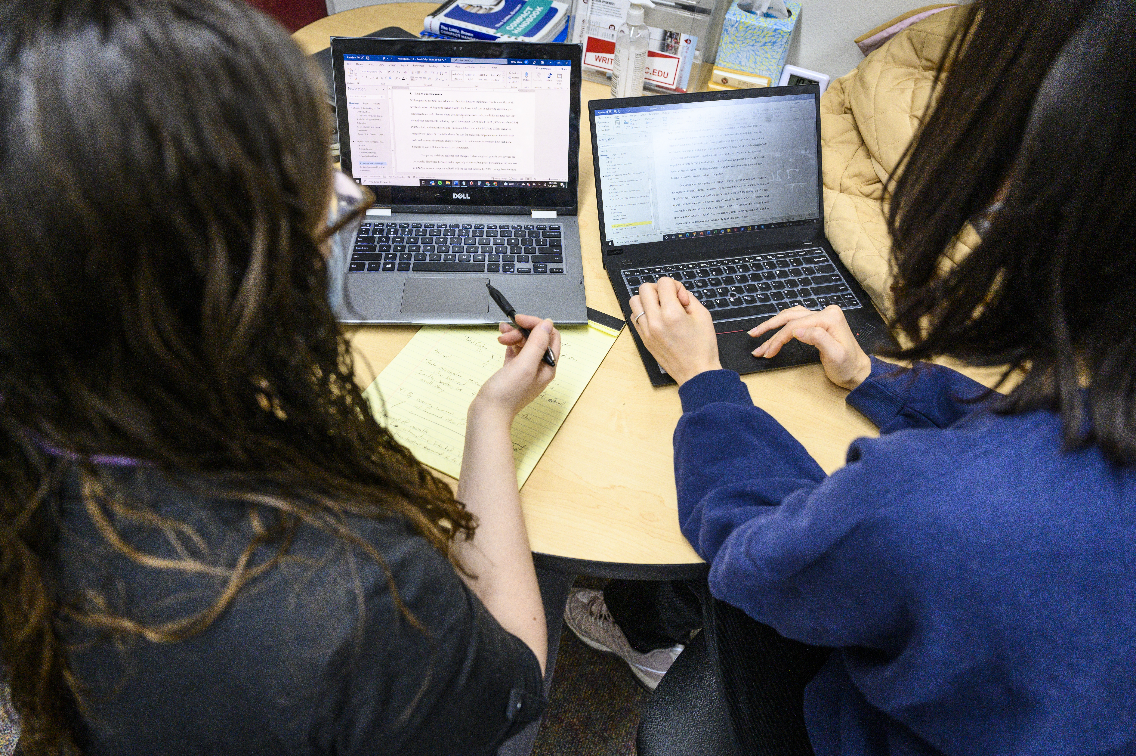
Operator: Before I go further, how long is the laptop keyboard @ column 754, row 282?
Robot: 29.3 centimetres
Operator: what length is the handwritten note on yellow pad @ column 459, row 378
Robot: 27.6 centimetres
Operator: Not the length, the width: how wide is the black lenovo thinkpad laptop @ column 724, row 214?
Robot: 34.8 centimetres
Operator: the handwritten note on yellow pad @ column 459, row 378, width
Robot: 19.2 centimetres
